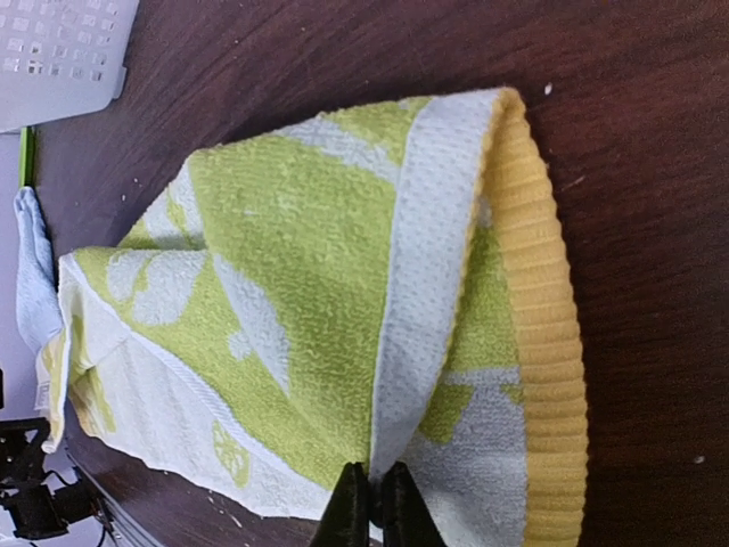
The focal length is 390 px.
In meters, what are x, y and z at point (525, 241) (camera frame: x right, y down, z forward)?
(0.031, -0.006, 0.073)

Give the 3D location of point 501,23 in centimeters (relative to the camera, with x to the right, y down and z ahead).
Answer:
(3.0, -5.6, 7.2)

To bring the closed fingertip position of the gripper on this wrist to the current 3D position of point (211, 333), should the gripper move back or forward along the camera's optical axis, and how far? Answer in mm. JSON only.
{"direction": "forward", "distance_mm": 24}

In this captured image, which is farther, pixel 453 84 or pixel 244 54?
pixel 244 54

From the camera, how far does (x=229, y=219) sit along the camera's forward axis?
0.093 metres

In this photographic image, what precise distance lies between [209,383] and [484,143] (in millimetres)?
117

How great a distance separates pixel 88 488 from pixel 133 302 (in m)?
0.587

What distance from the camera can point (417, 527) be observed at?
0.203ft

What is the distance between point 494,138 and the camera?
7.1 cm

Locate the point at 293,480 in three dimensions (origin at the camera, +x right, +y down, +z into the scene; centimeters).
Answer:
(-2.7, 7.3, 12.0)

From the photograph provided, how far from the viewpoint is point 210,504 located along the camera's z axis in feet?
0.578

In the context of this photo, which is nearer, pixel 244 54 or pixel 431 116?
pixel 431 116

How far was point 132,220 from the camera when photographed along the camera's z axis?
0.601 ft

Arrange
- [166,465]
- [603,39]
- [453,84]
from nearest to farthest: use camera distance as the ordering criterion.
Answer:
[603,39], [453,84], [166,465]

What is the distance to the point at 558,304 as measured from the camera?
0.233 feet

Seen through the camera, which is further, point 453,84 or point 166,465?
point 166,465

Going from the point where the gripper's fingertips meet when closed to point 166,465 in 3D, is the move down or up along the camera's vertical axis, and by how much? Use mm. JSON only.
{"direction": "down", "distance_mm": 65}

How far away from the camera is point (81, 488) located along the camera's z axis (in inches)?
17.20

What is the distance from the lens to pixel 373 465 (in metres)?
0.085

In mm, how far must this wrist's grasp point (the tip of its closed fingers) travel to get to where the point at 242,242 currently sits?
70

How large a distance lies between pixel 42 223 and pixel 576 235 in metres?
0.551

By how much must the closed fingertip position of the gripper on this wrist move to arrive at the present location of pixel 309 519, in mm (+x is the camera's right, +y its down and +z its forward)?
(-24, 37, 29)

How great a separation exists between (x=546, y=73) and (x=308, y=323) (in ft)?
0.252

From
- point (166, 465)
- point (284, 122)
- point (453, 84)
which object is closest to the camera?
point (453, 84)

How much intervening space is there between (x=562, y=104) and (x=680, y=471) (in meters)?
0.085

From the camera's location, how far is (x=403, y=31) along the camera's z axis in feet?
0.280

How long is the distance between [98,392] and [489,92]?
349 mm
